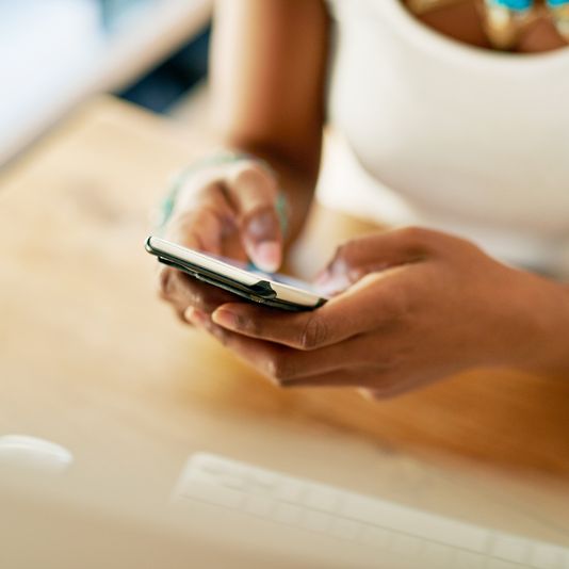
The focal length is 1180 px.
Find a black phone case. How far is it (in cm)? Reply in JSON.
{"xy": [231, 286], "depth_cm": 75.1}
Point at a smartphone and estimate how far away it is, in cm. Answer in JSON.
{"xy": [238, 276], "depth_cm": 73.5}
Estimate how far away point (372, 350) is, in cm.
88.8
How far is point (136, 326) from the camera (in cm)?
104.8
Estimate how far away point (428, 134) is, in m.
1.11
